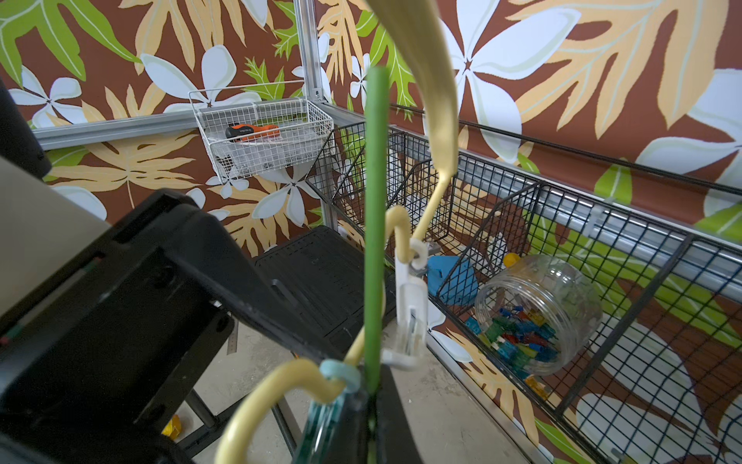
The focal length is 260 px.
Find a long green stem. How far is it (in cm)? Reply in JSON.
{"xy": [377, 81], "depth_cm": 5.1}
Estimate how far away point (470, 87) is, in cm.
33.3
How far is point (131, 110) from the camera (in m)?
0.517
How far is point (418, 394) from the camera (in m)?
0.489
